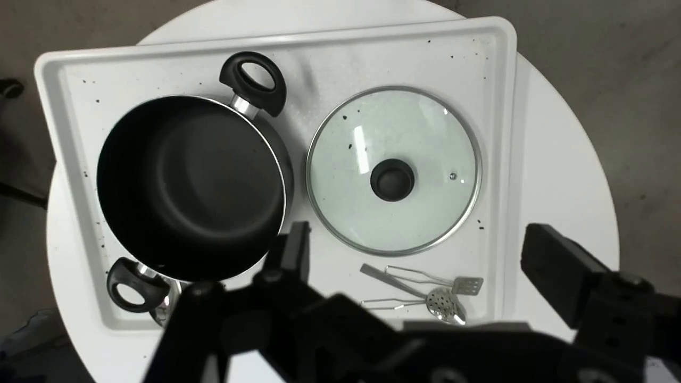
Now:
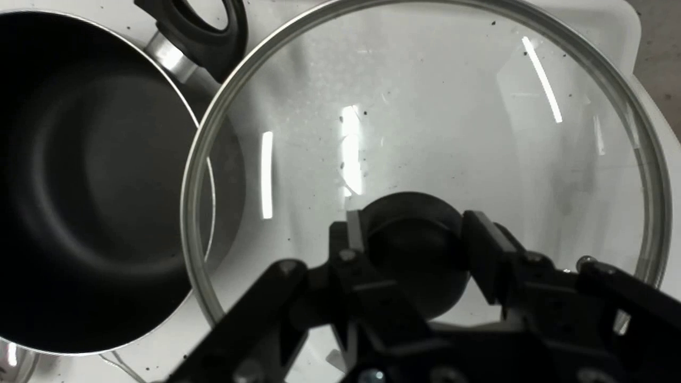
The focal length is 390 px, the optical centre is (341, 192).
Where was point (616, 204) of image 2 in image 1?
[526, 140]
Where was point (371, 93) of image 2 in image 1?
[360, 97]
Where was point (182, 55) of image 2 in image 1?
[248, 104]
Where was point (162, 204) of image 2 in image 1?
[241, 190]
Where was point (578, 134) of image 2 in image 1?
[494, 101]
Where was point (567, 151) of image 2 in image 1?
[490, 112]
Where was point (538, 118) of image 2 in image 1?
[468, 95]
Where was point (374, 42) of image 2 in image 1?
[356, 66]
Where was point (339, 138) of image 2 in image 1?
[345, 129]
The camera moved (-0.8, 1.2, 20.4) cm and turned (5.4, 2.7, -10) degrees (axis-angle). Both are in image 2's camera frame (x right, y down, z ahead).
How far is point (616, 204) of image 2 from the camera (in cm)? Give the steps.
Match in image 1: (526, 140)
Lens distortion: small
With the camera's turn undone = (526, 140) rotated by (-5.4, -2.7, 10) degrees = (506, 208)
Shift in x = 506 - 616 = -110 px
Pixels from centre = 506 - 341 = 165 px
Depth = (focal length × move right - pixels from centre × move ahead) / shift = (390 × (-0.8) - 165 × 20.4) / (-110) = (-312 - 3366) / (-110) = -3678 / (-110) = 33.4 cm
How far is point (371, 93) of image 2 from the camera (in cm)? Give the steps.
Match in image 1: (360, 97)
Lens distortion: small
With the camera's turn undone = (360, 97) rotated by (-5.4, -2.7, 10) degrees = (354, 138)
Shift in y = 138 - 93 = 45 px
Pixels from centre = 138 - 192 = -54 px
Depth = (focal length × move down - pixels from centre × move ahead) / shift = (390 × 1.2 - (-54) × 20.4) / 45 = (468 - (-1101.6)) / 45 = 1569.6 / 45 = 34.9 cm
